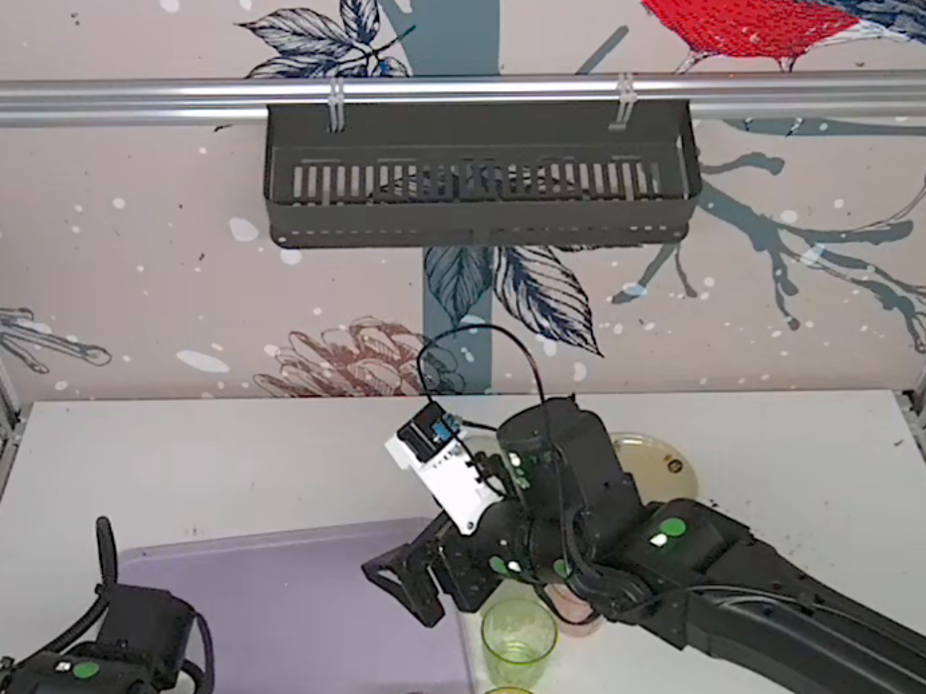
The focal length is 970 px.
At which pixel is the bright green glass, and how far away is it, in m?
(516, 638), 0.989 m
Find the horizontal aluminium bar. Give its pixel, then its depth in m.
(256, 99), 0.932 m
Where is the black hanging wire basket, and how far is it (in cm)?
(477, 180), 105.9 cm
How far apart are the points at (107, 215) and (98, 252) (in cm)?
4.9
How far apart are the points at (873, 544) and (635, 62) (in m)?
0.58
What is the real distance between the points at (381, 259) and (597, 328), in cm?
28.2
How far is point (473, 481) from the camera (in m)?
0.70
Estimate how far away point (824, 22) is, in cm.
91.6
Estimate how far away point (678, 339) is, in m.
1.21
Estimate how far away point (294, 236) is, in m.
0.93
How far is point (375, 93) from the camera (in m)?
0.95
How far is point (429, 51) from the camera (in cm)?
94.4
